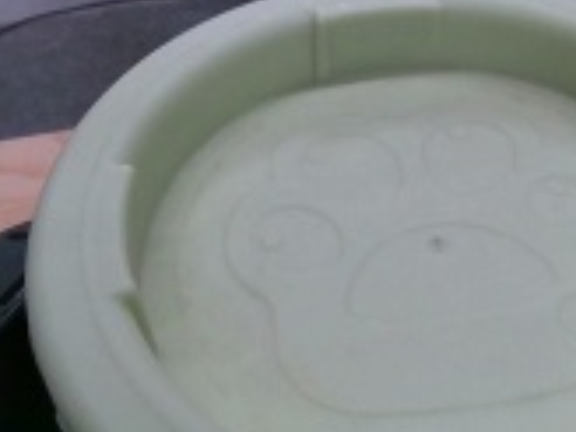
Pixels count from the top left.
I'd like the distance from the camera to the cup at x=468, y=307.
7.5 centimeters.
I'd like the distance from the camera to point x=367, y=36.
9.5 centimeters.
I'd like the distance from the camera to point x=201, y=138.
9.0 centimeters.
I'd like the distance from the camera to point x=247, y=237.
8.2 centimeters.
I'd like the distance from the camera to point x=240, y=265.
8.0 centimeters.
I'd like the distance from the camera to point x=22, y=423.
7.6 centimeters.
